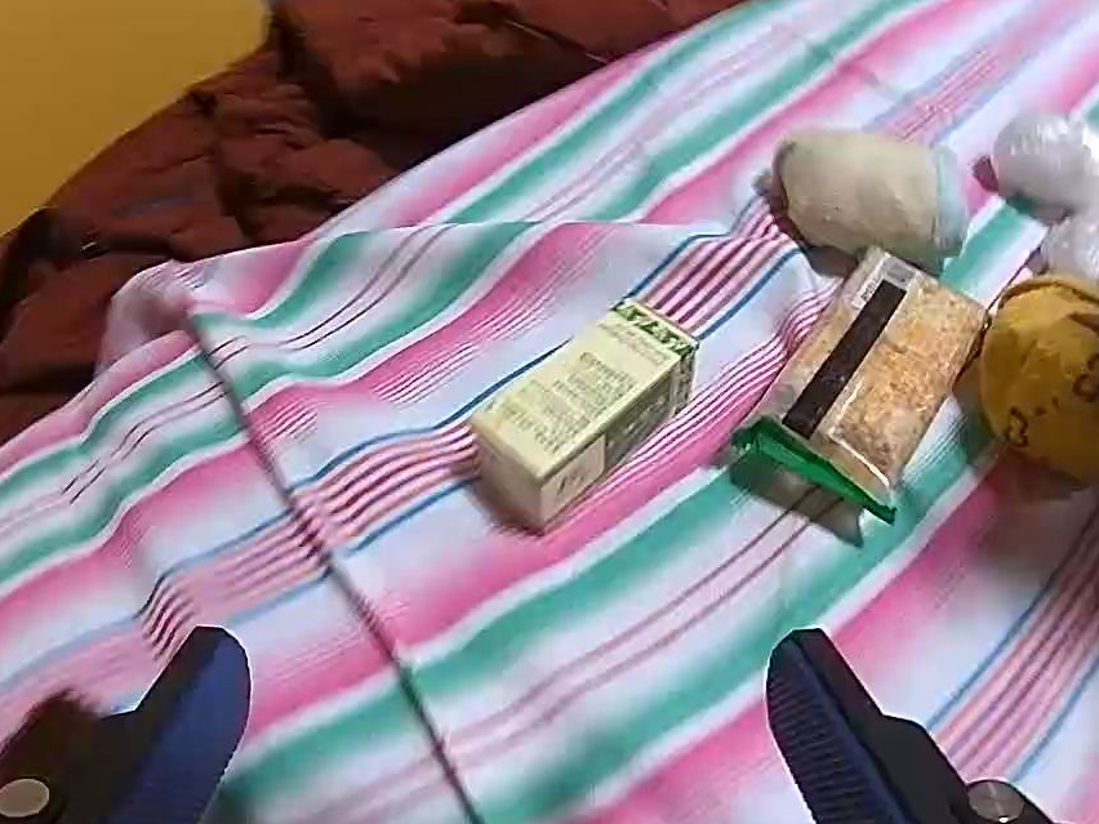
Question: would the rust-red garment @ column 293, row 136 travel farther from the camera or closer to it on its way to the pale green carton @ column 587, row 409?
Answer: Closer.

Question: Which way across the photo must the yellow rolled sock be dragged so that it reaches the pale green carton @ column 587, row 409? Answer right or left.
Answer: Left.

Question: In this photo, which way must the rust-red garment @ column 293, row 136 travel vertically to reach the pale green carton @ column 587, row 409: up or down?
Answer: Down.

Question: Left or right: which way does the pale green carton @ column 587, row 409 travel to reach the green clip in this shot?
Answer: Right.

Question: With the camera as the reference point, is the rust-red garment @ column 293, row 136 farther or closer than the green clip?
Answer: Farther.

Question: In terms of the image's left and right, which way does the rust-red garment @ column 293, row 136 go to reach the green clip?
Answer: Right.

